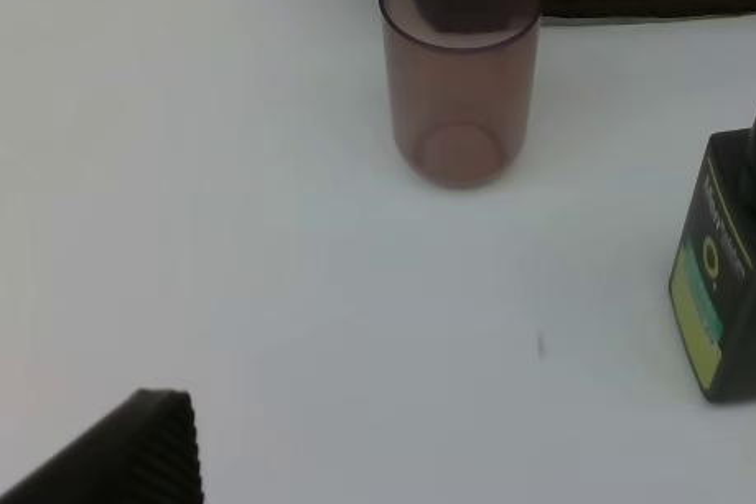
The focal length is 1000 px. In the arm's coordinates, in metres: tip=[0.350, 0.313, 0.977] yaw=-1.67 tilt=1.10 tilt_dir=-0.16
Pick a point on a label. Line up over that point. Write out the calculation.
Label: at (714, 264)
Spot straight below the gripper: below the image
Error right in the image: about 0.104 m
Error up in the image: about 0.156 m
Image right, in the arm's axes = (cos(yaw), sin(yaw)) = (cos(-1.67), sin(-1.67)) = (-0.099, -0.995)
Image up, in the arm's axes = (-sin(yaw), cos(yaw)) = (0.995, -0.099)
Move = error right * image right + error up * image up = 0.104 * (-0.099, -0.995) + 0.156 * (0.995, -0.099) = (0.145, -0.119) m
Target = tip + move = (0.350, 0.313) + (0.145, -0.119) = (0.495, 0.194) m
Length of the move = sqrt(0.145^2 + (-0.119)^2) = 0.188 m
Lined up before the move (within 0.02 m)? 0.188 >= 0.02, so no
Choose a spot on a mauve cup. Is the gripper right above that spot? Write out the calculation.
Mauve cup: at (462, 5)
Spot straight below the gripper: below the image
Error right in the image: about 0.009 m
Error up in the image: about 0.281 m
Image right, in the arm's axes = (cos(yaw), sin(yaw)) = (cos(-1.67), sin(-1.67)) = (-0.099, -0.995)
Image up, in the arm's axes = (-sin(yaw), cos(yaw)) = (0.995, -0.099)
Move = error right * image right + error up * image up = 0.009 * (-0.099, -0.995) + 0.281 * (0.995, -0.099) = (0.279, -0.037) m
Target = tip + move = (0.350, 0.313) + (0.279, -0.037) = (0.629, 0.276) m
Length of the move = sqrt(0.279^2 + (-0.037)^2) = 0.281 m
Lined up (within 0.02 m)? 0.281 >= 0.02, so no
